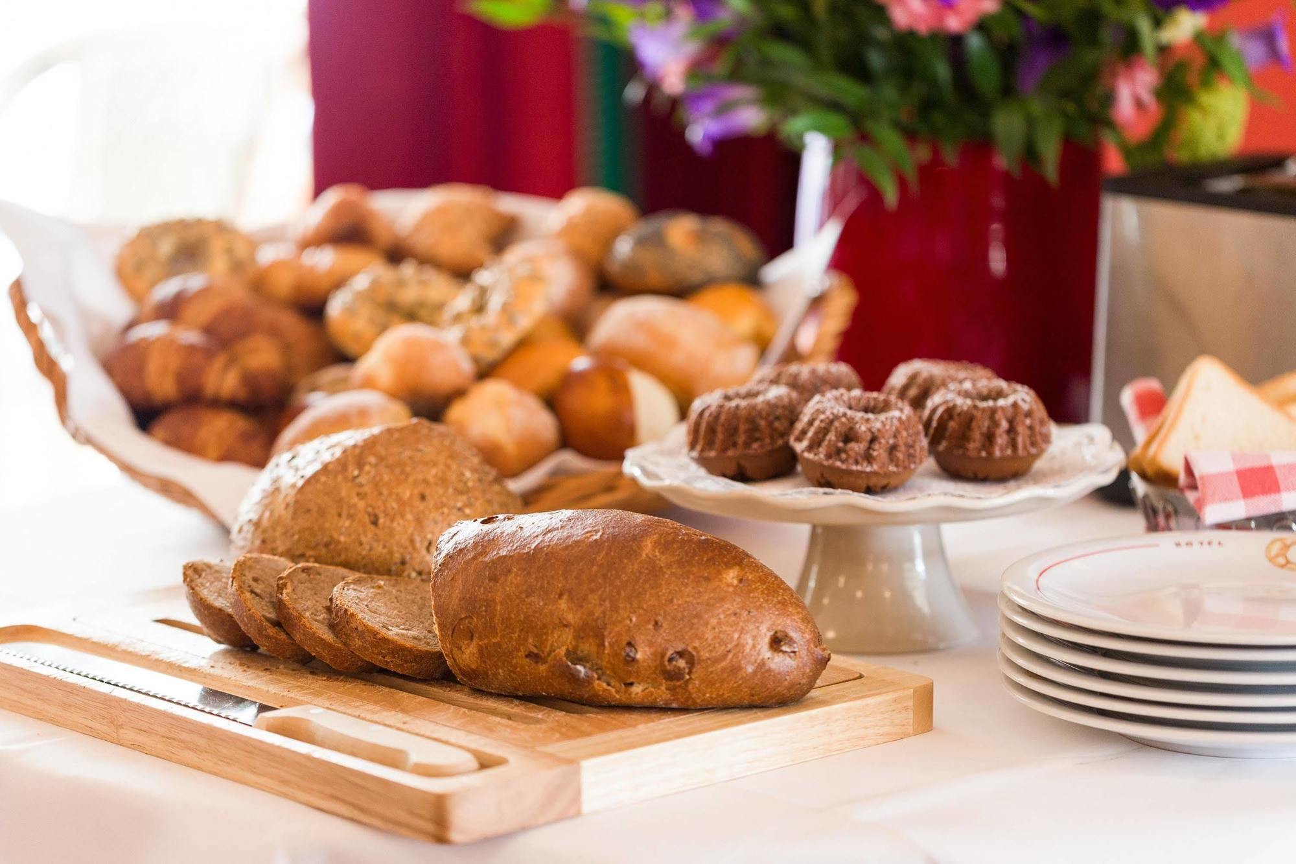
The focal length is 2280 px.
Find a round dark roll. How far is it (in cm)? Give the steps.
Pixel: (680, 255)
Edges: (602, 261), (762, 247)
Span in the image = √((762 − 602)² + (261 − 247)²) = 161 px
Physical span ≈ 11.1 cm
Distance from the camera = focal length × physical span ÷ span in the image = 2280 × 11.1 ÷ 161 = 157.2 cm
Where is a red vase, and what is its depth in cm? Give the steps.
Pixel: (974, 271)
Edges: (798, 222), (1091, 300)
Span in the image = √((1091 − 798)² + (300 − 222)²) = 303 px
Physical span ≈ 20.0 cm
Distance from the camera = focal length × physical span ÷ span in the image = 2280 × 20.0 ÷ 303 = 150.5 cm
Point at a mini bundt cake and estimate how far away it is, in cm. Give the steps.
Pixel: (858, 441)
Edges: (792, 436), (925, 445)
Span in the image = √((925 − 792)² + (445 − 436)²) = 133 px
Physical span ≈ 6.6 cm
Distance from the camera = focal length × physical span ÷ span in the image = 2280 × 6.6 ÷ 133 = 113.1 cm
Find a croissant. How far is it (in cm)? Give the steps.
Pixel: (240, 318)
Edges: (149, 292), (335, 354)
Span in the image = √((335 − 149)² + (354 − 292)²) = 196 px
Physical span ≈ 13.0 cm
Distance from the camera = focal length × physical span ÷ span in the image = 2280 × 13.0 ÷ 196 = 151.2 cm
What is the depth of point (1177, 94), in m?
1.564
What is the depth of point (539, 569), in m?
1.013
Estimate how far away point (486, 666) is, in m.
1.016
